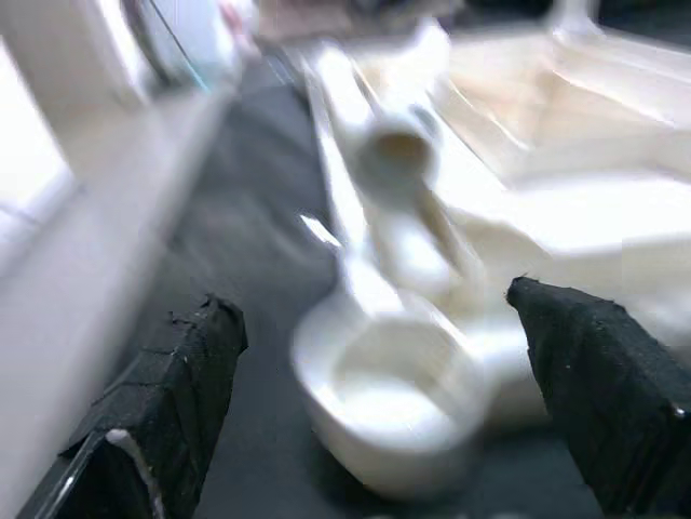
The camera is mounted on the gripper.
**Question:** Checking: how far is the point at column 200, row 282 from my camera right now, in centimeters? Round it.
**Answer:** 22 centimeters.

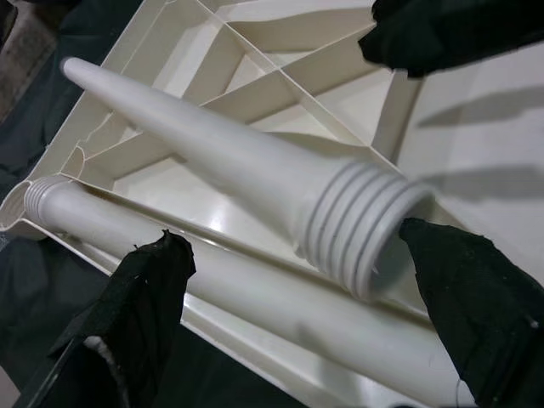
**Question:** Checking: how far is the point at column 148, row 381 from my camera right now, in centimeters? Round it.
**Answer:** 7 centimeters.

